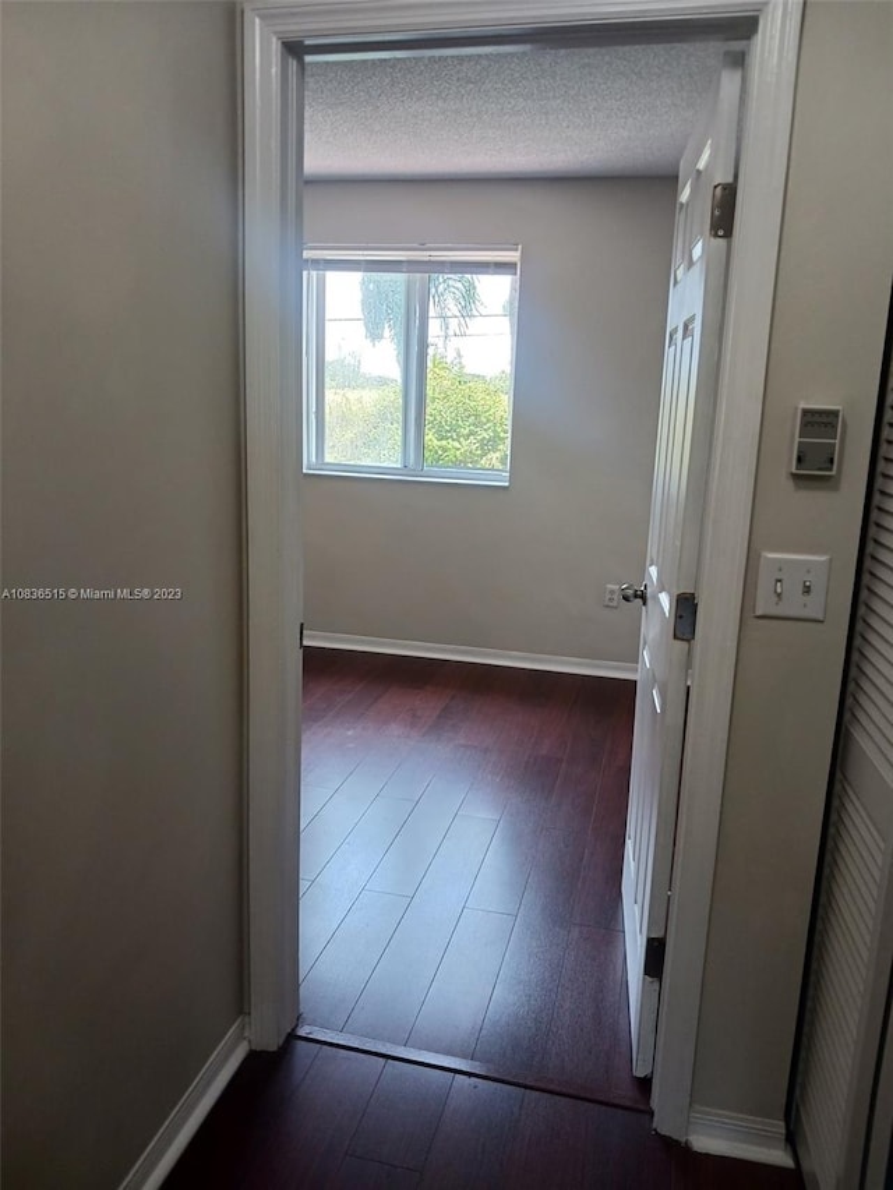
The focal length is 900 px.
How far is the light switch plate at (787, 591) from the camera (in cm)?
150.9
